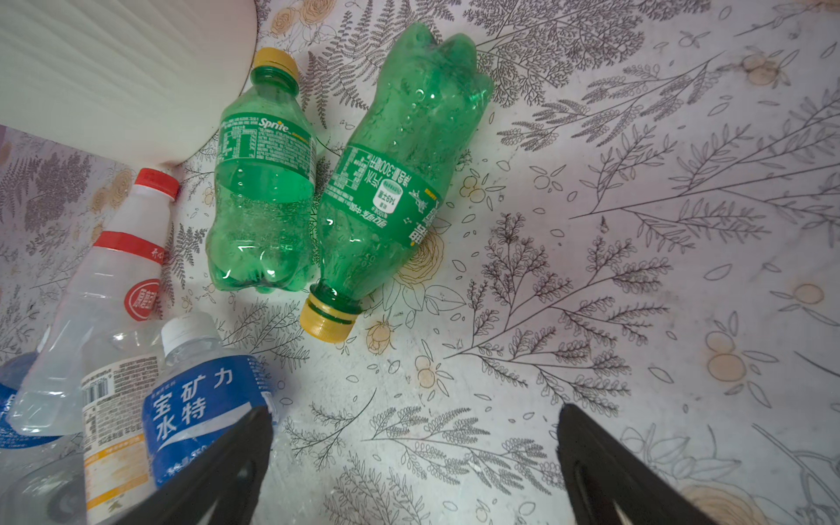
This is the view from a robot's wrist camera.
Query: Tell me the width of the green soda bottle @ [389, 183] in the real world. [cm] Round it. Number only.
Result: 5
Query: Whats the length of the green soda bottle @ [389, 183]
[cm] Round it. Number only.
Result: 16
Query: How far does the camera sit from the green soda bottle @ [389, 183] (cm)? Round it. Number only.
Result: 14
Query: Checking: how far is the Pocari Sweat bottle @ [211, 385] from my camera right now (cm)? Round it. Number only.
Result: 17
